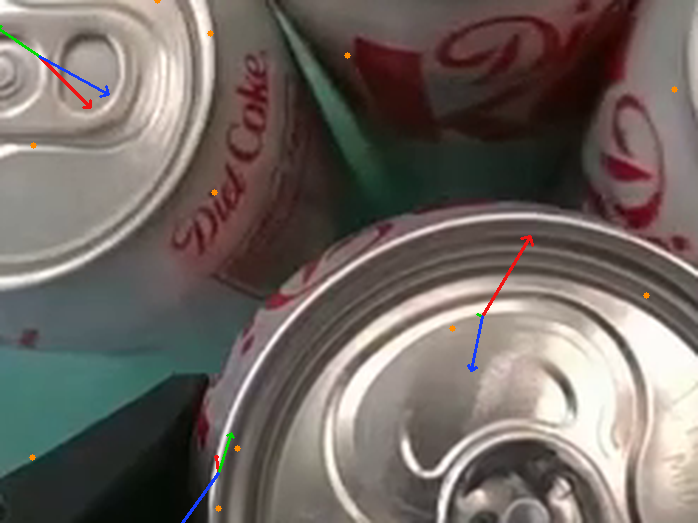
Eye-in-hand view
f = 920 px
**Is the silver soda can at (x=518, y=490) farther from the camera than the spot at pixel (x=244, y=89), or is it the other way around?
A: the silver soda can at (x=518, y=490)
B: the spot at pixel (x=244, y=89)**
B

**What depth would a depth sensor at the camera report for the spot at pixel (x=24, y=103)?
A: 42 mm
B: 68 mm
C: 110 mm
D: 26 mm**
C

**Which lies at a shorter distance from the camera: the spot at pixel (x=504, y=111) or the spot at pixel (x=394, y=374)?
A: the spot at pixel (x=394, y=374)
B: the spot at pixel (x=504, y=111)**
A

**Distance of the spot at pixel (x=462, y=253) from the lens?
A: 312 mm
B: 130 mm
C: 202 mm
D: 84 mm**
D

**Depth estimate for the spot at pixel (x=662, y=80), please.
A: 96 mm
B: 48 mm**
A

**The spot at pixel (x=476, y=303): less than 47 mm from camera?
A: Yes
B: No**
B

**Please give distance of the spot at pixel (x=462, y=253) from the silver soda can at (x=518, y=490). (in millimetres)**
22 mm

